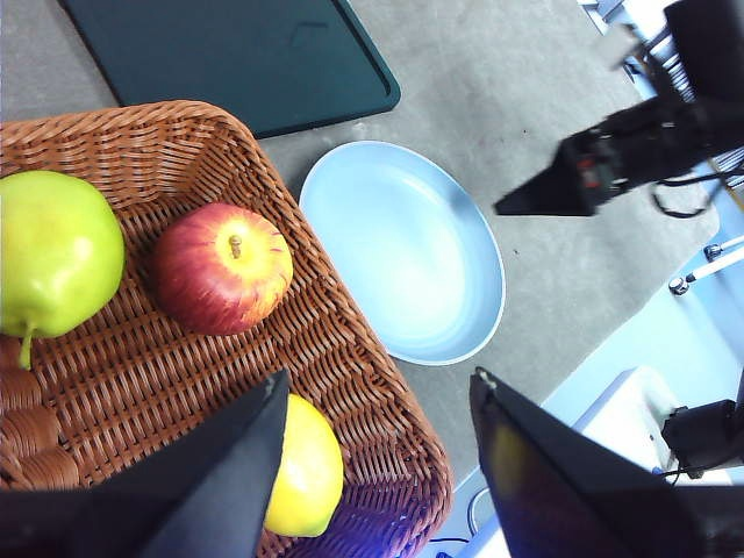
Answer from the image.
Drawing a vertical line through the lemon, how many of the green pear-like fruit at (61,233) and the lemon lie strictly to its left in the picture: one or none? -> one
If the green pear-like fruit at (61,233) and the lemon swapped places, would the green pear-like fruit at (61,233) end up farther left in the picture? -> no
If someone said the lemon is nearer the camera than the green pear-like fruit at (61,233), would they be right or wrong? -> right
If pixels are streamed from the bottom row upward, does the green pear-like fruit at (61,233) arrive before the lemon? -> no
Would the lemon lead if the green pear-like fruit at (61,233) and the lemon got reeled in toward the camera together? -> yes
